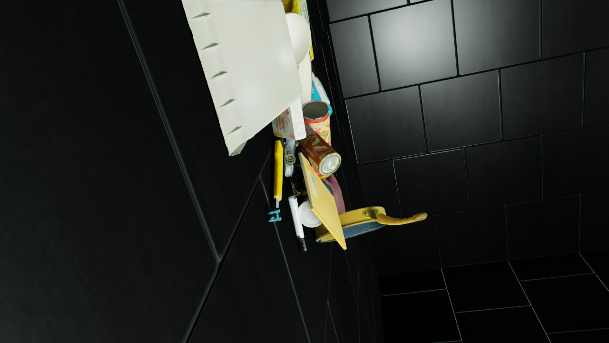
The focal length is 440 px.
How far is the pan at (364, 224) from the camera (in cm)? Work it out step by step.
Opposite edges: (315, 240), (427, 213)
Real size across the line of sight: about 27.9 cm
Apparent size = sqrt((427 - 315)^2 + (240 - 213)^2) = 115 px
Distance from the camera = focal length * real size / apparent size = 440 * 27.9 / 115 = 106.7 cm
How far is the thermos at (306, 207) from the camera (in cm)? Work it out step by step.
Opposite edges: (324, 181), (309, 227)
Real size across the line of sight: about 12.1 cm
Apparent size = sqrt((324 - 309)^2 + (227 - 181)^2) = 48 px
Distance from the camera = focal length * real size / apparent size = 440 * 12.1 / 48 = 110.9 cm
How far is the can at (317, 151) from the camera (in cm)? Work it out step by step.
Opposite edges: (305, 125), (341, 162)
Real size across the line of sight: about 11.5 cm
Apparent size = sqrt((341 - 305)^2 + (162 - 125)^2) = 52 px
Distance from the camera = focal length * real size / apparent size = 440 * 11.5 / 52 = 97.3 cm
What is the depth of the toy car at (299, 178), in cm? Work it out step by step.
Opposite edges: (296, 155), (303, 195)
Real size across the line of sight: about 9.4 cm
Apparent size = sqrt((303 - 296)^2 + (195 - 155)^2) = 41 px
Distance from the camera = focal length * real size / apparent size = 440 * 9.4 / 41 = 100.9 cm
